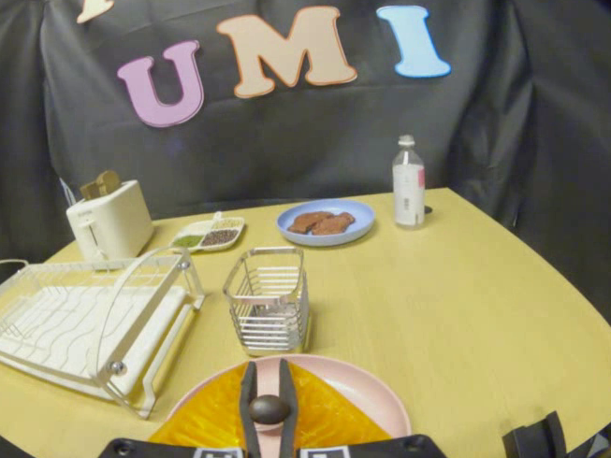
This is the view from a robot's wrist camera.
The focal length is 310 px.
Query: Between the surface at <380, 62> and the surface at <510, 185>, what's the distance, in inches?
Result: 23.3
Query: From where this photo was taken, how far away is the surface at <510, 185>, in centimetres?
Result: 83.3
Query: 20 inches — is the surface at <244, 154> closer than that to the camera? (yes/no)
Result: no
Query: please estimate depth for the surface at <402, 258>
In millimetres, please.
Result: 506
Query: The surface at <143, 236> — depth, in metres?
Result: 0.686
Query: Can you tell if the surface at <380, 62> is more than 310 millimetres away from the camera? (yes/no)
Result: yes
